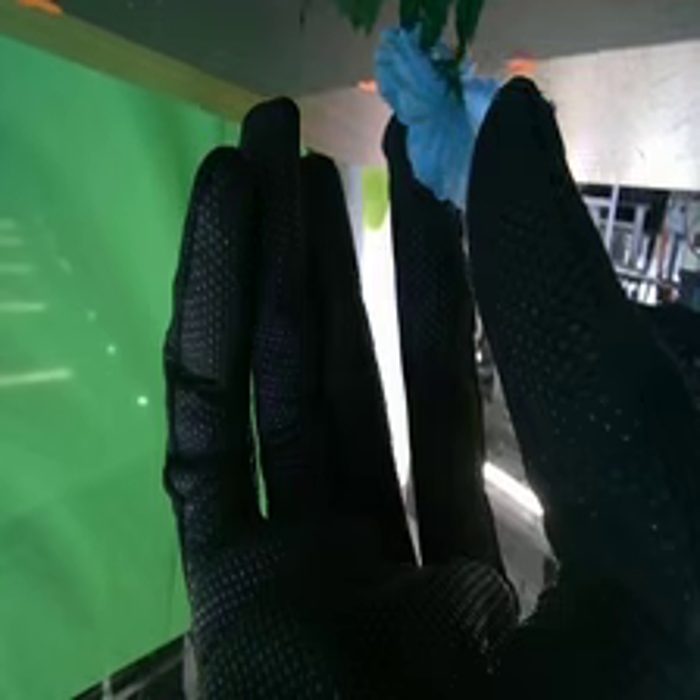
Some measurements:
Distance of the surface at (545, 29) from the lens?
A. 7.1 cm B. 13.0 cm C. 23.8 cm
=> B
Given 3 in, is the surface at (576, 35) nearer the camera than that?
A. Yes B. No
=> B
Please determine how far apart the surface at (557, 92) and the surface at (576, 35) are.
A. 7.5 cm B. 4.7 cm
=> B
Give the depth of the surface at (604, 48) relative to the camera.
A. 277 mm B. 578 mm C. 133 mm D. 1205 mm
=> C
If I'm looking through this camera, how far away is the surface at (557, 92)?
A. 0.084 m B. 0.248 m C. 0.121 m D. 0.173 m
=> D
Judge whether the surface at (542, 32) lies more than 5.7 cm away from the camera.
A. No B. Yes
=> B
